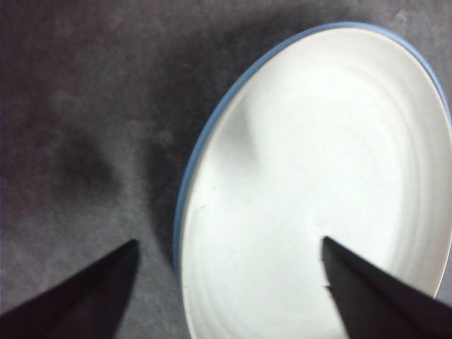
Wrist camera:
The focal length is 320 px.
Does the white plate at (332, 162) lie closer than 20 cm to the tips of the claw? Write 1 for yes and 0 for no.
1
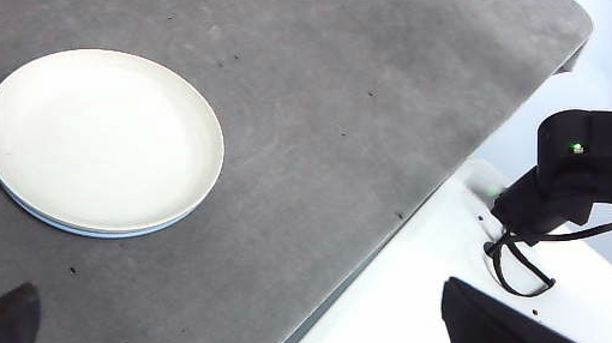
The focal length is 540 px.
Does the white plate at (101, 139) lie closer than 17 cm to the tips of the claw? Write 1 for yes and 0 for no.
0
